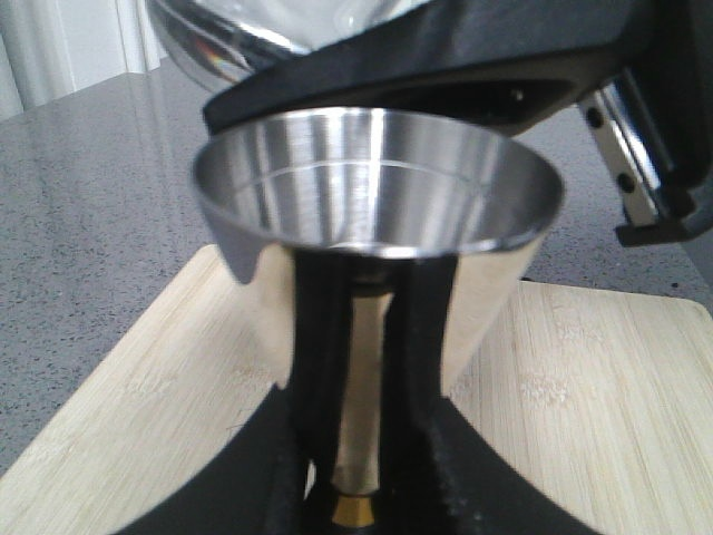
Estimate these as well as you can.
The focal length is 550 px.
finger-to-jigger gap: 4 centimetres
